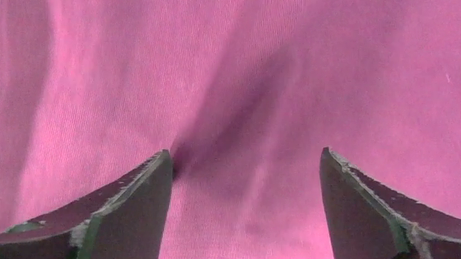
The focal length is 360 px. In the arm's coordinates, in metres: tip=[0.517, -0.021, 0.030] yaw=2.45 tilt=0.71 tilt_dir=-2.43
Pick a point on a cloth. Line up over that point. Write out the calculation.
Cloth: at (242, 42)
Spot straight below the gripper: (241, 149)
Offset right in the picture ~ 0.001 m
Offset up in the picture ~ 0.047 m
Picture right, in the arm's axes = (cos(yaw), sin(yaw)) = (cos(2.45), sin(2.45)) = (-0.770, 0.638)
Picture up, in the arm's axes = (-sin(yaw), cos(yaw)) = (-0.638, -0.770)
Move = offset right * picture right + offset up * picture up = 0.001 * (-0.770, 0.638) + 0.047 * (-0.638, -0.770) = (-0.031, -0.036) m
Target = tip + move = (0.517, -0.021) + (-0.031, -0.036) = (0.486, -0.057) m
Length of the move = sqrt((-0.031)**2 + (-0.036)**2) = 0.048 m
Lined up before moving (within 0.02 m)? 0.048 >= 0.02, so no
